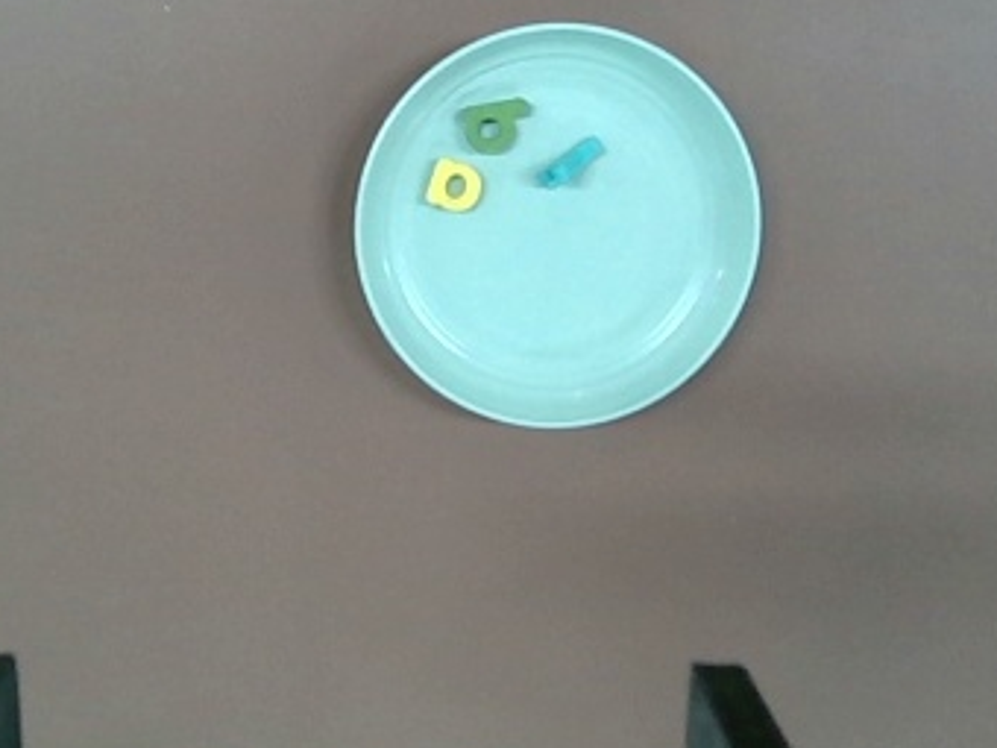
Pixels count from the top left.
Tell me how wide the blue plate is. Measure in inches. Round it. 8 inches
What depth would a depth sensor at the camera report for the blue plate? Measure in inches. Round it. 23 inches
